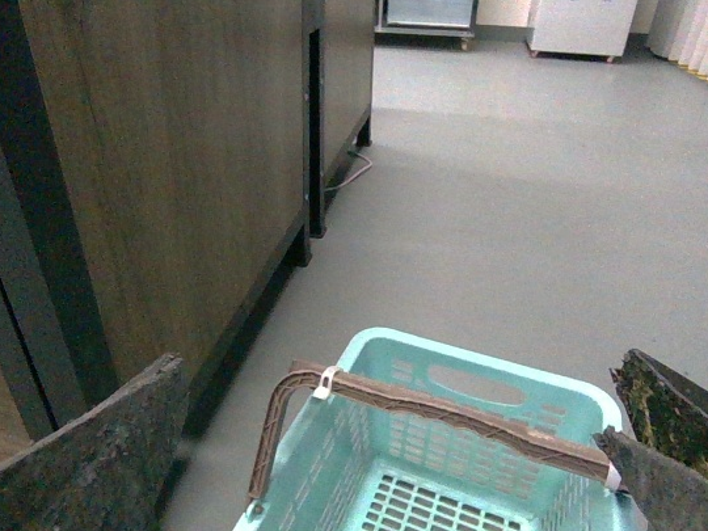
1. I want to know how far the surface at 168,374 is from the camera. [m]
That's 0.092 metres.
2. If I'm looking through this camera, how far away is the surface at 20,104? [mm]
Somewhere near 305 millimetres.
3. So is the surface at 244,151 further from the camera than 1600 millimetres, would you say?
No.
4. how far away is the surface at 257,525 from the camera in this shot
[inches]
Depth: 16.0 inches.
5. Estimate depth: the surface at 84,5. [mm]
About 347 millimetres.
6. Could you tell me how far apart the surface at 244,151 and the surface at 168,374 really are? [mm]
approx 633 millimetres
